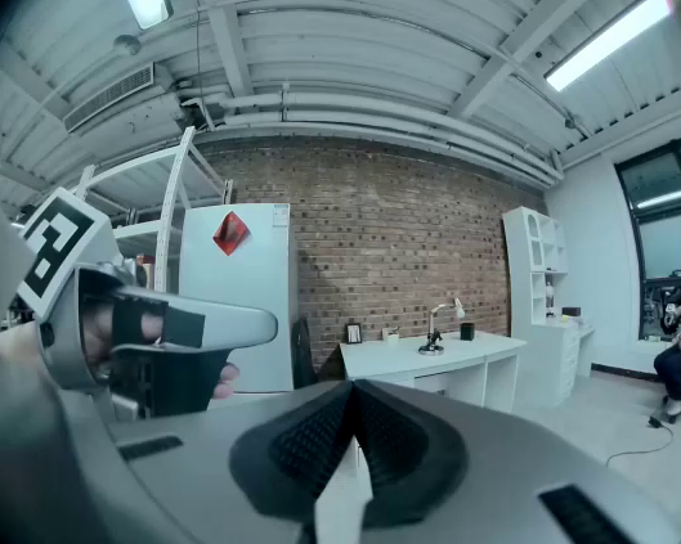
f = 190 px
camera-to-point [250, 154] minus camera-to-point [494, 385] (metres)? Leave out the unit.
0.42
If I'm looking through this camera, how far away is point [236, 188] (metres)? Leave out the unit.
1.45
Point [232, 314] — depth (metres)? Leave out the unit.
0.11
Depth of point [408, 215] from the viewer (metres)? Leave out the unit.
1.60
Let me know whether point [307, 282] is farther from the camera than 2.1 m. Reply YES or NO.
NO
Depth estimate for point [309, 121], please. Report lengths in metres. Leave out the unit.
1.39
